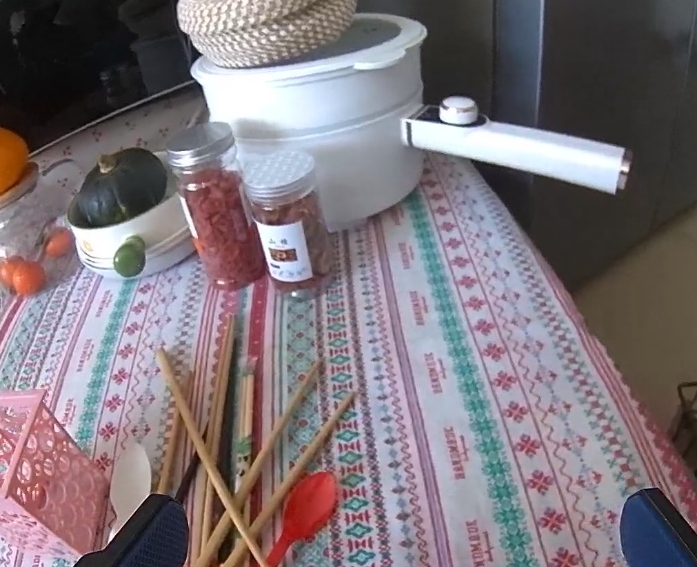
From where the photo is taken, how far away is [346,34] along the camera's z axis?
19.01 inches

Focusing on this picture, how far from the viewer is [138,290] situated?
0.506 m

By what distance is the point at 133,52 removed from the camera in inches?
22.73

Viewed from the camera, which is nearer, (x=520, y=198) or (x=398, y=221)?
(x=398, y=221)

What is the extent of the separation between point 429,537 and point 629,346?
2.220 feet

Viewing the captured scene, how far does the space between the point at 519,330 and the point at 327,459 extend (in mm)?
187

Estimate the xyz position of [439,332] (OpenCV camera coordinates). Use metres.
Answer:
(0.074, 0.039, 0.408)

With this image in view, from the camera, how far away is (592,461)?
290mm

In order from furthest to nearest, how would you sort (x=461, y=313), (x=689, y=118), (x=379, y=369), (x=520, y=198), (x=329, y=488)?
(x=689, y=118)
(x=520, y=198)
(x=461, y=313)
(x=379, y=369)
(x=329, y=488)

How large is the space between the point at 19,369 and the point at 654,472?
0.568m

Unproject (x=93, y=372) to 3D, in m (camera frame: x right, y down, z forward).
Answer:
(-0.238, 0.075, 0.421)

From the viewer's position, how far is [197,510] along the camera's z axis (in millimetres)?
308

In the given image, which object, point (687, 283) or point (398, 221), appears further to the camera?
point (687, 283)

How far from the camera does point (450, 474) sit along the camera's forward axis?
306 mm

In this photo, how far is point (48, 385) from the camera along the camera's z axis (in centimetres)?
41.6

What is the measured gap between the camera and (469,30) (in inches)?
22.84

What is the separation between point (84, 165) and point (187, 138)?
12.58 inches

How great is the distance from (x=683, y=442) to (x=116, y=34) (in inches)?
31.93

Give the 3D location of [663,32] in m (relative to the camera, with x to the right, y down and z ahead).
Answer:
(0.493, -0.431, 0.637)

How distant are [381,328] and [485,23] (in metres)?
0.411

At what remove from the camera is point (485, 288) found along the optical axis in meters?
0.440

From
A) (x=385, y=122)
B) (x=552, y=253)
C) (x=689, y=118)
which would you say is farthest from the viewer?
(x=689, y=118)
